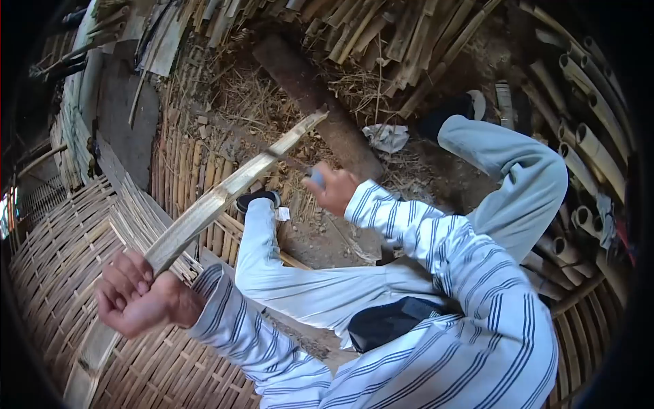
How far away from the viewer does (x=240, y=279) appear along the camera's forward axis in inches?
21.35

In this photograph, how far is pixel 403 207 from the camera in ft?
1.27

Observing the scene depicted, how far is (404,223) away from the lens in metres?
0.35

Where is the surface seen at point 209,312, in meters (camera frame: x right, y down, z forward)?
(-0.129, 0.126, 0.199)

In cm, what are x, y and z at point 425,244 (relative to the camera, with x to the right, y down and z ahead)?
(18.0, 6.8, 32.4)

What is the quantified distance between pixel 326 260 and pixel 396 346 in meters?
0.78

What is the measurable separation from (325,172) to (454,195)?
1.835ft

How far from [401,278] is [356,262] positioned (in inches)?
21.11

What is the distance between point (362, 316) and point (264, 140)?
71.5 centimetres

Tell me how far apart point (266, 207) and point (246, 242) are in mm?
194

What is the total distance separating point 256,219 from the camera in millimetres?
748

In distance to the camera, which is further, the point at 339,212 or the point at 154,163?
the point at 154,163

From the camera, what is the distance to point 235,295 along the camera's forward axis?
0.883ft

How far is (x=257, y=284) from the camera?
0.52m

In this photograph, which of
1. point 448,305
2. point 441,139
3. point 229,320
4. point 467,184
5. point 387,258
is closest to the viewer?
point 229,320

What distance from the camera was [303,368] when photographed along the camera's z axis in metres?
0.28

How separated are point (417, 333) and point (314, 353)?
5.207ft

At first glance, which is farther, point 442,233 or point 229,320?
point 442,233

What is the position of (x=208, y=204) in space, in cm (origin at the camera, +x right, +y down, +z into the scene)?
(-14.7, 0.0, 25.1)

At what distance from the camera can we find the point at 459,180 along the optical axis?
63.1cm

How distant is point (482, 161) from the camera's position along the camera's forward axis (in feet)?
1.10

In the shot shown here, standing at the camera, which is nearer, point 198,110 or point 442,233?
point 442,233

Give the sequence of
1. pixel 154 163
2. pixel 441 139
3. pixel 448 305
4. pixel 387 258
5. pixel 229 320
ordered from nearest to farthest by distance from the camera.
pixel 229 320, pixel 448 305, pixel 441 139, pixel 387 258, pixel 154 163
